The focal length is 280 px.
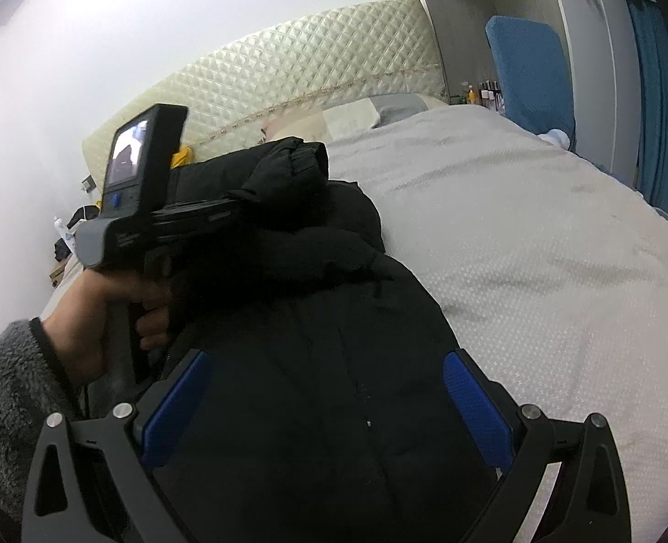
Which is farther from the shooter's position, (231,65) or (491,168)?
(231,65)

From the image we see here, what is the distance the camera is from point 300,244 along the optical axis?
0.27m

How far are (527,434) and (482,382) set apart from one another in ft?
0.10

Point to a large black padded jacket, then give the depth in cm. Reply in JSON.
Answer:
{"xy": [311, 380], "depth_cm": 21.3}

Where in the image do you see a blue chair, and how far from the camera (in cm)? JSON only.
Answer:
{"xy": [531, 72], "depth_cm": 53.3}

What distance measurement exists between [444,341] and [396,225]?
8.22 inches

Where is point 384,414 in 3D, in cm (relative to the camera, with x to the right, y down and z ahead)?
(3.6, 10.2, 18.1)

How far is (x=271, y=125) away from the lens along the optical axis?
3.104 ft

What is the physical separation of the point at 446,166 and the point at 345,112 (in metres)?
0.50

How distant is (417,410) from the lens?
0.18 m

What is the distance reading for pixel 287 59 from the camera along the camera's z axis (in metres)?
0.84

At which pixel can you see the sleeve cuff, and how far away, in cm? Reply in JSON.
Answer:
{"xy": [292, 170], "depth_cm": 27.3}

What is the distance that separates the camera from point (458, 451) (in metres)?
0.14

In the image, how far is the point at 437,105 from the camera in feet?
2.41

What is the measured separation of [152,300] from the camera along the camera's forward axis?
0.569ft

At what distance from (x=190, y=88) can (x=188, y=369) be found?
48.12 inches

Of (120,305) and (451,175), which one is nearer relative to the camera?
(120,305)

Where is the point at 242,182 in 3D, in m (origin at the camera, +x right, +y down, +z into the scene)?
(-0.101, -0.098, 0.291)

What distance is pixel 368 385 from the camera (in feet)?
0.66

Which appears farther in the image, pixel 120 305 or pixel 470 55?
pixel 470 55

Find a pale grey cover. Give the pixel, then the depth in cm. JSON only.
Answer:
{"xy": [537, 243], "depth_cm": 27.5}
